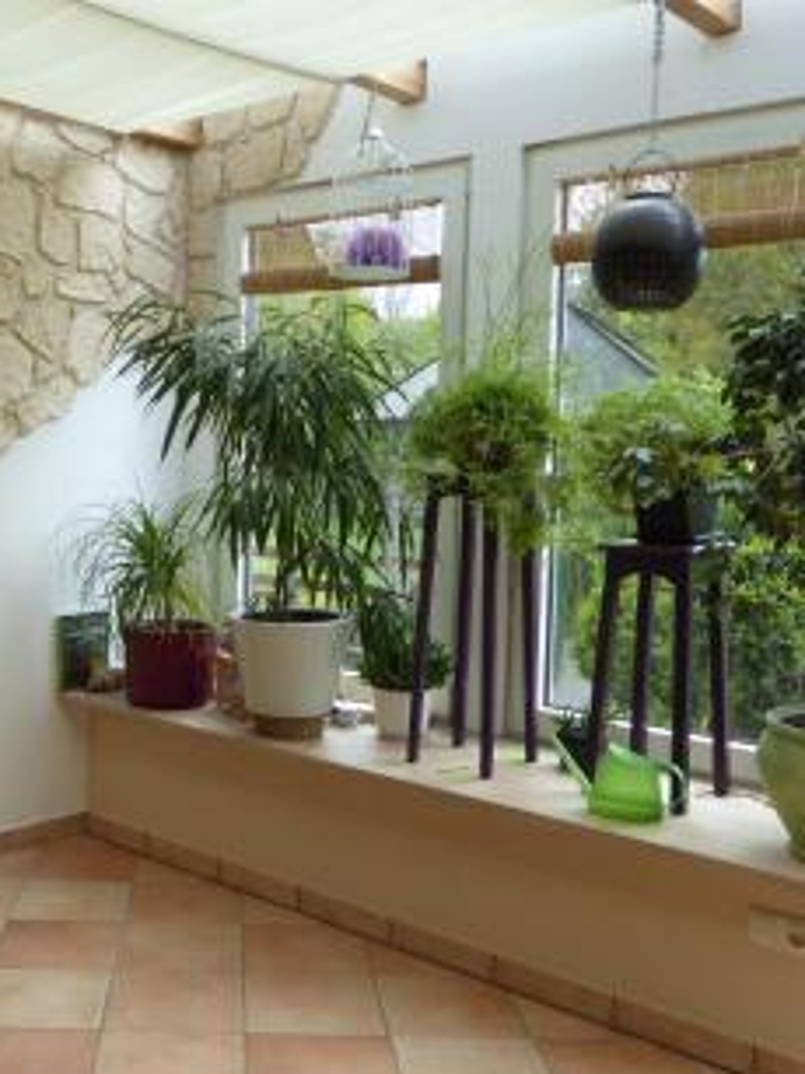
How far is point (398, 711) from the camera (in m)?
3.44
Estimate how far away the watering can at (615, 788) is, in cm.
279.5
